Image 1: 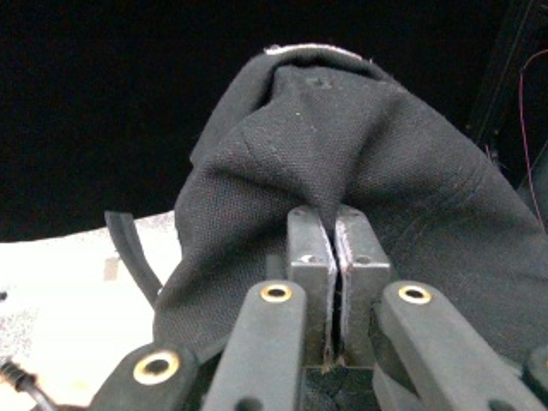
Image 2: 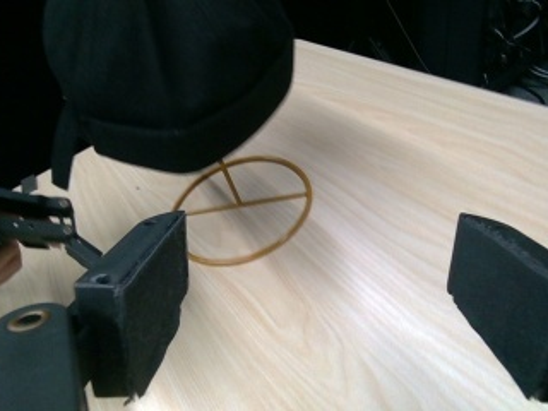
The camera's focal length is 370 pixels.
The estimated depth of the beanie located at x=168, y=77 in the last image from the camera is 21.3cm.
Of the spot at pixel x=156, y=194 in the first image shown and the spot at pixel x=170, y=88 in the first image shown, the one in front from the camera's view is the spot at pixel x=170, y=88 in the first image shown.
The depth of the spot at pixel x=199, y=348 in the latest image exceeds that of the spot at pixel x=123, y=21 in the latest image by 9.5cm.
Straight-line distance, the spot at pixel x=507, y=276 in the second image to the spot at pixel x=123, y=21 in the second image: 21.8cm.
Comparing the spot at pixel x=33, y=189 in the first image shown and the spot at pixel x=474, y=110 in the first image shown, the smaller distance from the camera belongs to the spot at pixel x=33, y=189 in the first image shown.
